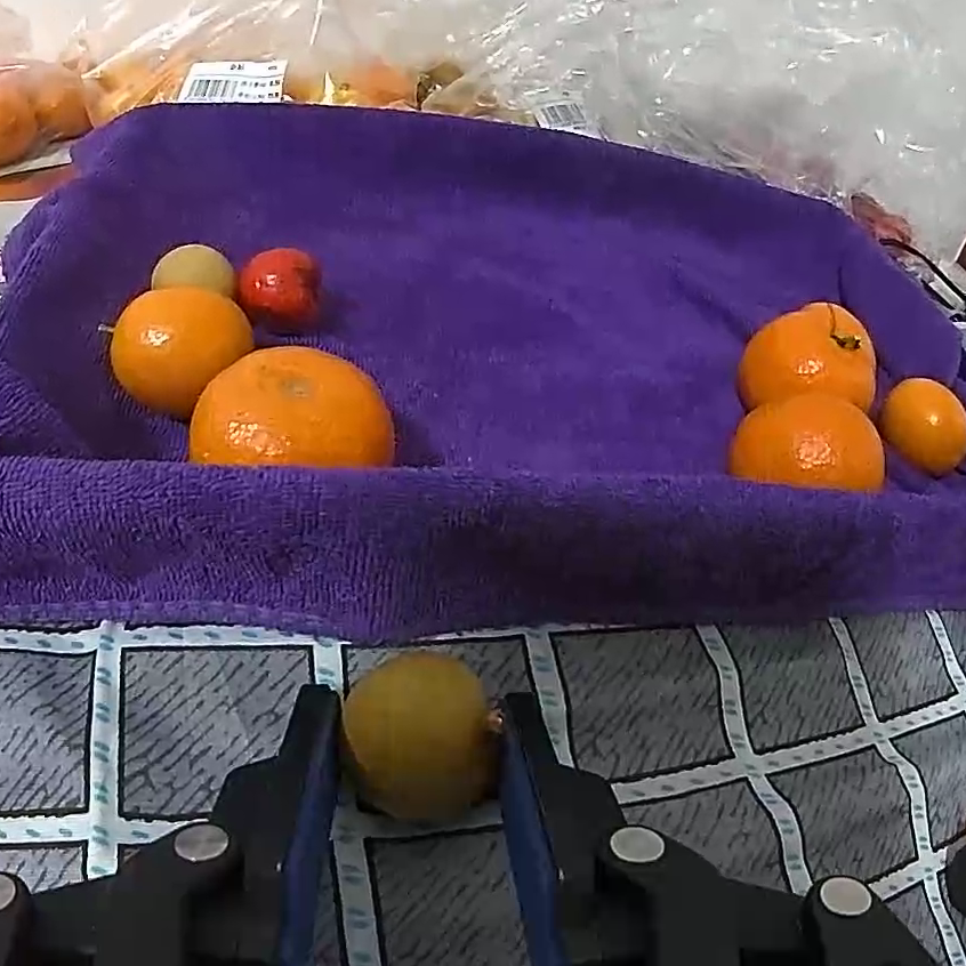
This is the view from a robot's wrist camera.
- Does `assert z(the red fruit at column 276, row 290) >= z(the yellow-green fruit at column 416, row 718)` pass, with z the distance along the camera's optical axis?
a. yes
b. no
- a
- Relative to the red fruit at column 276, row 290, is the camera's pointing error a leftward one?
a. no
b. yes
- a
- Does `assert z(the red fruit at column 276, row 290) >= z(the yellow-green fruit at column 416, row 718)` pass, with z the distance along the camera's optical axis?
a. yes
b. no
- a
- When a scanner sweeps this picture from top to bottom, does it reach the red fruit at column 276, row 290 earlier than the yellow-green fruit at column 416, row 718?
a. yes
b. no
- a
